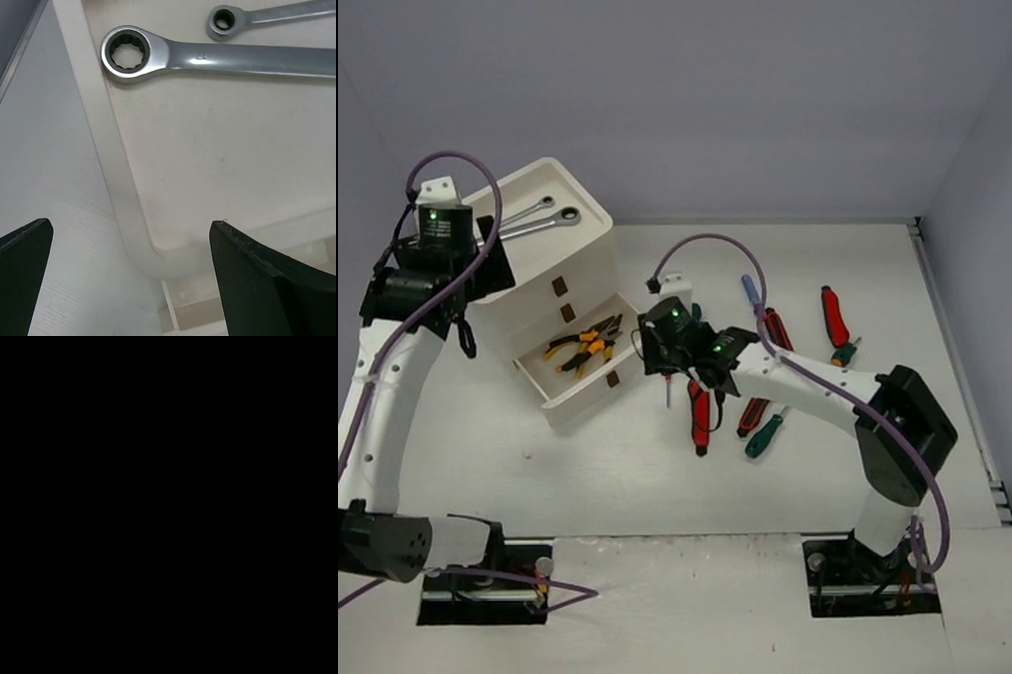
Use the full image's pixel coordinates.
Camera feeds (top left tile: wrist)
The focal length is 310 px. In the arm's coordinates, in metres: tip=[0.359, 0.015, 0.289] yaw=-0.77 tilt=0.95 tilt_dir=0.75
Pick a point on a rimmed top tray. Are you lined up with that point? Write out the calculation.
Rimmed top tray: at (121, 202)
Where the gripper would land if lowered vertically: (128, 224)
Error right in the picture ~ -0.003 m
Error up in the picture ~ 0.012 m
Picture right, in the arm's axes = (cos(yaw), sin(yaw)) = (cos(-0.77), sin(-0.77)) = (0.718, -0.696)
Picture up, in the arm's axes = (-sin(yaw), cos(yaw)) = (0.696, 0.718)
Move = error right * picture right + error up * picture up = -0.003 * (0.718, -0.696) + 0.012 * (0.696, 0.718) = (0.006, 0.011) m
Goal = tip + move = (0.359, 0.015) + (0.006, 0.011) = (0.365, 0.026) m
Distance to move = sqrt(0.006**2 + 0.011**2) = 0.013 m
Lined up (within 0.02 m)? 0.013 < 0.02, so yes
